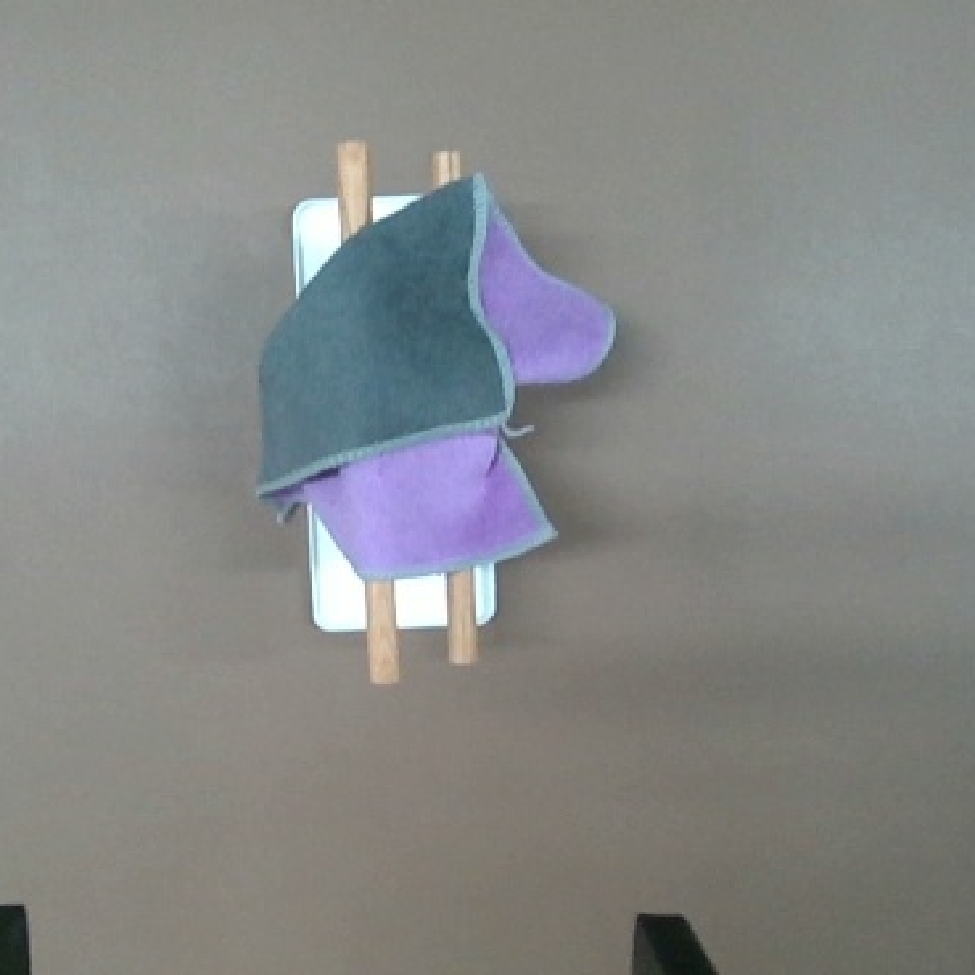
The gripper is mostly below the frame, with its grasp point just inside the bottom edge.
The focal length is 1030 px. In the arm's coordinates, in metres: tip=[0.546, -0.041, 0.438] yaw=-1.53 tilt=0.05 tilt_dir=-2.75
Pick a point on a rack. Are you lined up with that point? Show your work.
Rack: pixel (326, 590)
Going straight down, the gripper lands at: (367, 628)
Offset right in the image ≈ -0.026 m
Offset up in the image ≈ 0.003 m
Image right, in the arm's axes = (cos(yaw), sin(yaw)) = (cos(-1.53), sin(-1.53)) = (0.041, -0.999)
Image up, in the arm's axes = (-sin(yaw), cos(yaw)) = (0.999, 0.041)
Move = offset right * image right + offset up * image up = -0.026 * (0.041, -0.999) + 0.003 * (0.999, 0.041) = (0.002, 0.026) m
Target = tip + move = (0.546, -0.041) + (0.002, 0.026) = (0.548, -0.015) m
Length of the move = sqrt(0.002^2 + 0.026^2) = 0.026 m
Lined up (within 0.02 m)? 0.026 >= 0.02, so no
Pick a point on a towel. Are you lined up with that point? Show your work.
Towel: pixel (408, 376)
Going straight down, the gripper lands at: (367, 628)
Offset right in the image ≈ 0.021 m
Offset up in the image ≈ 0.114 m
Image right, in the arm's axes = (cos(yaw), sin(yaw)) = (cos(-1.53), sin(-1.53)) = (0.041, -0.999)
Image up, in the arm's axes = (-sin(yaw), cos(yaw)) = (0.999, 0.041)
Move = offset right * image right + offset up * image up = 0.021 * (0.041, -0.999) + 0.114 * (0.999, 0.041) = (0.115, -0.016) m
Target = tip + move = (0.546, -0.041) + (0.115, -0.016) = (0.661, -0.057) m
Length of the move = sqrt(0.115^2 + (-0.016)^2) = 0.116 m
Lined up (within 0.02 m)? 0.116 >= 0.02, so no
